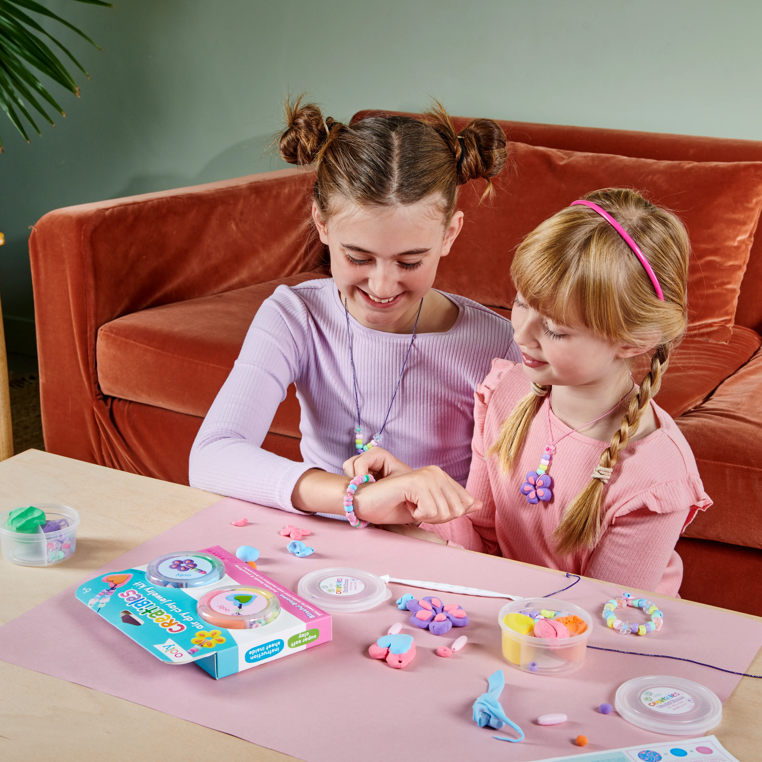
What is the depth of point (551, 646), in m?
0.676
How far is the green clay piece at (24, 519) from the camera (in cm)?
81.1
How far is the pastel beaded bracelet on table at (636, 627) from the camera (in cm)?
74.5
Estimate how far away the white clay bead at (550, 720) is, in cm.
60.7
